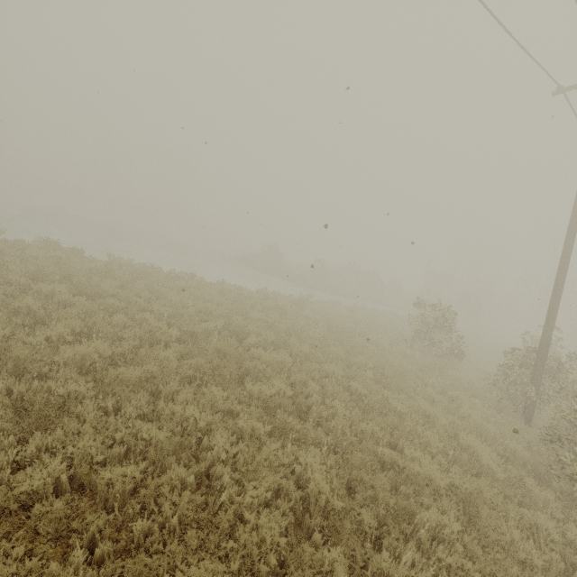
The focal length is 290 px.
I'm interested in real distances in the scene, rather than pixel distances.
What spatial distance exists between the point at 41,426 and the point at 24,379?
50.1 inches

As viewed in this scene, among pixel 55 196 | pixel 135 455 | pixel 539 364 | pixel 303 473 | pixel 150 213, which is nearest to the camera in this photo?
pixel 135 455

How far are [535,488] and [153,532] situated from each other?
23.8 ft

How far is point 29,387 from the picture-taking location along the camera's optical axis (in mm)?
4863

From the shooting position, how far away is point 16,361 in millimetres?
5074

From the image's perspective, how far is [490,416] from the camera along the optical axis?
941 cm

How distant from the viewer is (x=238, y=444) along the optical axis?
4938 millimetres

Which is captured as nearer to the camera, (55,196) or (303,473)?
(303,473)

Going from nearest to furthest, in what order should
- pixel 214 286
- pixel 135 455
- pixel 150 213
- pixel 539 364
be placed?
pixel 135 455, pixel 539 364, pixel 214 286, pixel 150 213

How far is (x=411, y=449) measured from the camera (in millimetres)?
5676

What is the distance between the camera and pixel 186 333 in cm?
909

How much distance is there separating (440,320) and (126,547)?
48.8 ft

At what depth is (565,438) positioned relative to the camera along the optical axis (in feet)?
22.1

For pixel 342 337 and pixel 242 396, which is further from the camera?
pixel 342 337

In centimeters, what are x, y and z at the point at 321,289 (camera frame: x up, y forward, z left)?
(-13, 2770, -316)

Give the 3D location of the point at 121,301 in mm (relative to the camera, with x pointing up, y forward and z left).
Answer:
(-415, 9164, 5312)

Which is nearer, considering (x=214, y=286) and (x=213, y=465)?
(x=213, y=465)

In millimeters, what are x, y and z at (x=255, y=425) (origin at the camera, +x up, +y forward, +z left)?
(-2422, 5082, 580)

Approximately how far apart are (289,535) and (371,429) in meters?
2.84

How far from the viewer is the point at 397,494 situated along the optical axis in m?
5.11

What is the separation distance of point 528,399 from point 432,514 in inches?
305

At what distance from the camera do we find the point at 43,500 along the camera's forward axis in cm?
324
